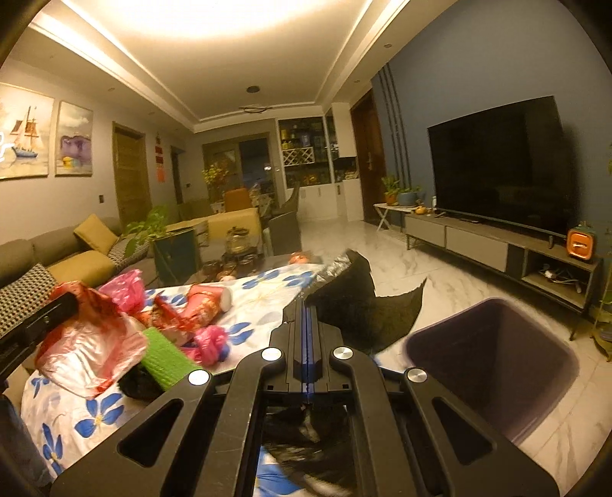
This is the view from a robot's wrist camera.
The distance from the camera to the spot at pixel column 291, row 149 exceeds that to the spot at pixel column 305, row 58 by 7.8ft.
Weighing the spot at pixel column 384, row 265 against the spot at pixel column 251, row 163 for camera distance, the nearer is the spot at pixel column 384, row 265.
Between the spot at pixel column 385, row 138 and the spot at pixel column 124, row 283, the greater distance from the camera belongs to the spot at pixel column 385, row 138.
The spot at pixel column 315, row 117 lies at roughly 15.7ft from the camera.
